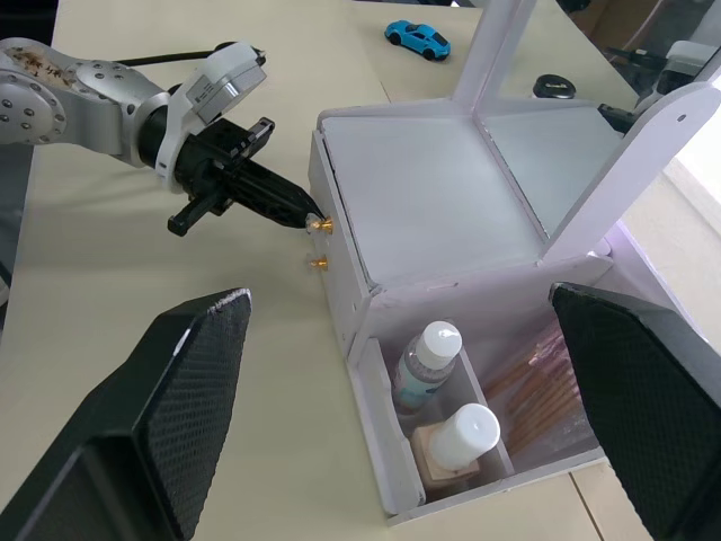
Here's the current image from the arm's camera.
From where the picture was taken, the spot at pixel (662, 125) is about 19.2 cm away.
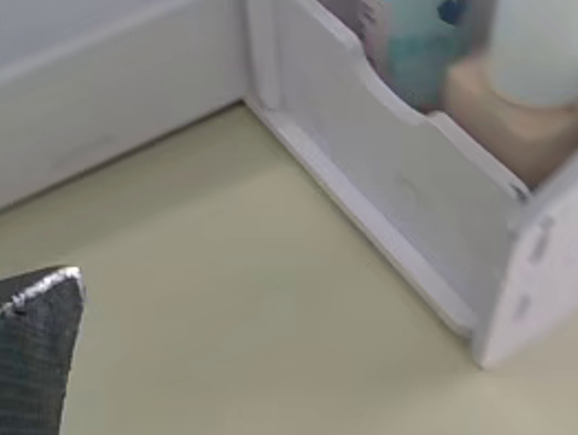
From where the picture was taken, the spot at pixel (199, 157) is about 30.0 cm away.
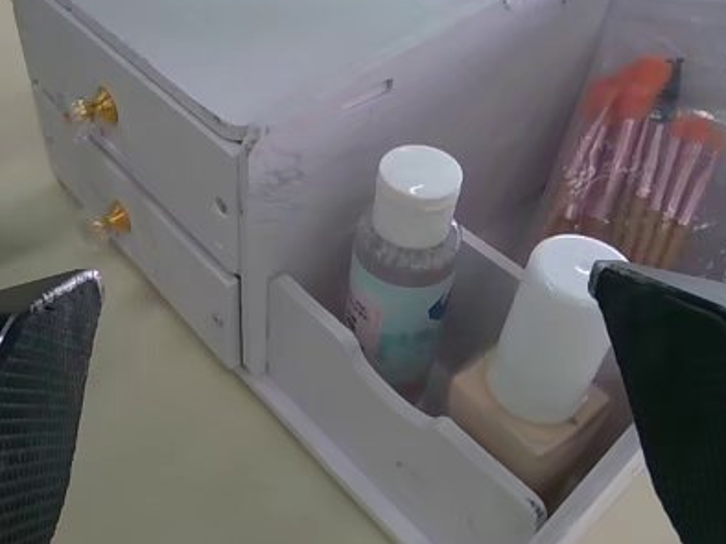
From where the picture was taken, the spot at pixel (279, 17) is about 23.9 cm away.
